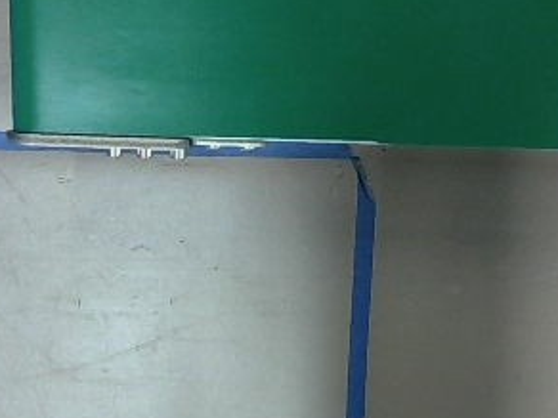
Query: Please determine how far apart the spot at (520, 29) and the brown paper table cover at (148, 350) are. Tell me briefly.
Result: They're about 25cm apart.
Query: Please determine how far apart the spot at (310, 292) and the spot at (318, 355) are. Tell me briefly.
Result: They're about 4cm apart.
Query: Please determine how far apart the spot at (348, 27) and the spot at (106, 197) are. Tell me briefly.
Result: They're about 16cm apart.
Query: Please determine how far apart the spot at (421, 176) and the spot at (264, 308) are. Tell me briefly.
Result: They're about 11cm apart.
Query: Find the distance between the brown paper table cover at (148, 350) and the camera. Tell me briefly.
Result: 48cm from the camera.
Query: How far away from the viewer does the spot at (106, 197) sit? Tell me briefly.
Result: 46cm.
